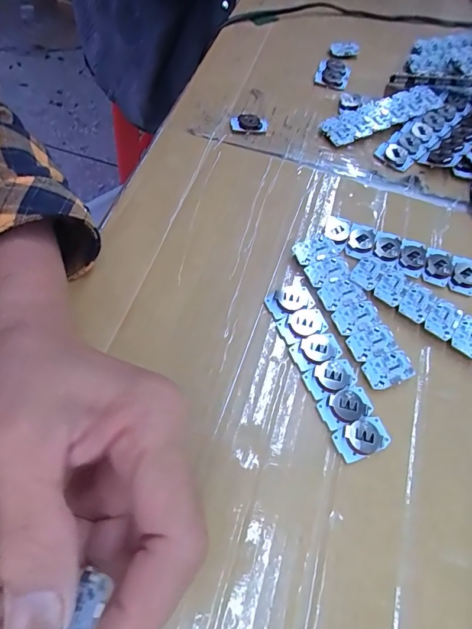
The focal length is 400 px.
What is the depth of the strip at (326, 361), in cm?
23.4
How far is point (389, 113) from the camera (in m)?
0.336
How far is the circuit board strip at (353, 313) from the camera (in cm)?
25.2
